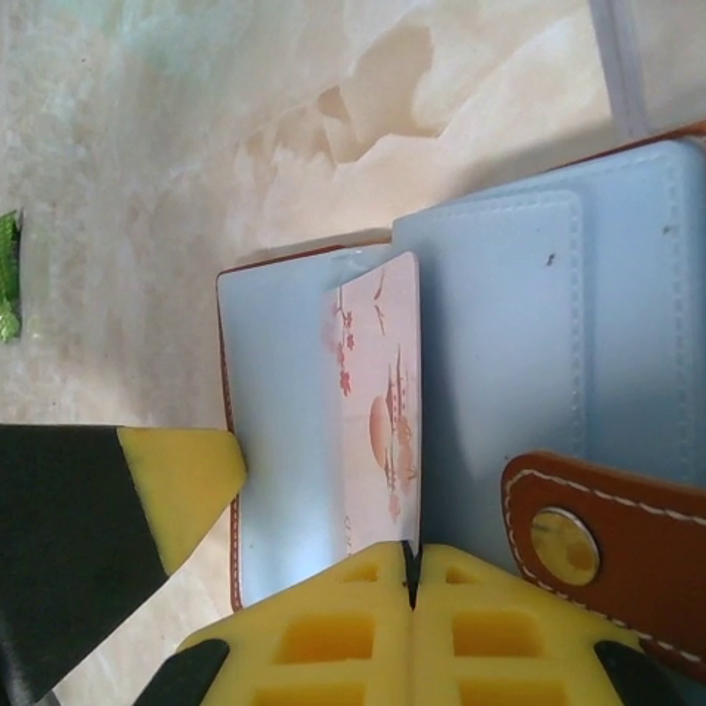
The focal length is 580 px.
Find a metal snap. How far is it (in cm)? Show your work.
Pixel: (567, 544)
Edge pixels: (535, 516), (595, 577)
Apparent size = sqrt((595 - 535)^2 + (577 - 516)^2) = 86 px
True size: about 1.0 cm
Depth = focal length * true size / apparent size = 580 * 1.0 / 86 = 6.7 cm
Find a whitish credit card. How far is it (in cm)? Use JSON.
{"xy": [383, 396], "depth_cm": 10.9}
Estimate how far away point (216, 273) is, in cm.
18.9
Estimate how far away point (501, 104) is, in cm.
10.9
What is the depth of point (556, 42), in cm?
10.1
